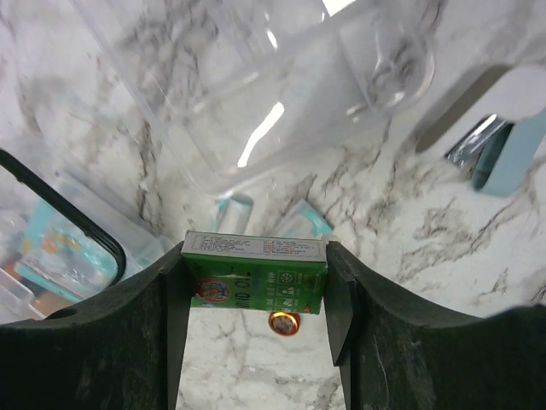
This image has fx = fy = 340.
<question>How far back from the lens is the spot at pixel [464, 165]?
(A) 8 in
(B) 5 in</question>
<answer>A</answer>
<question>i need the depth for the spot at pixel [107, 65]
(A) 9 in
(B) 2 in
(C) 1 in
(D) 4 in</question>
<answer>A</answer>
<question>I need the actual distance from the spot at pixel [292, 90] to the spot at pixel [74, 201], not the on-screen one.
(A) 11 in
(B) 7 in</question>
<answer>B</answer>
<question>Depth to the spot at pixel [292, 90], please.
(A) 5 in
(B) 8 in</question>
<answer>B</answer>
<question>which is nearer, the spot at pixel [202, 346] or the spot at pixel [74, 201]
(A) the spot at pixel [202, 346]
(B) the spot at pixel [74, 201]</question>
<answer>B</answer>
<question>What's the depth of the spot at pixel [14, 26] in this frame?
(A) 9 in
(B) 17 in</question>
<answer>A</answer>
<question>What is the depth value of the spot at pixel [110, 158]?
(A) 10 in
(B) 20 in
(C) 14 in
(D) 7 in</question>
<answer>A</answer>
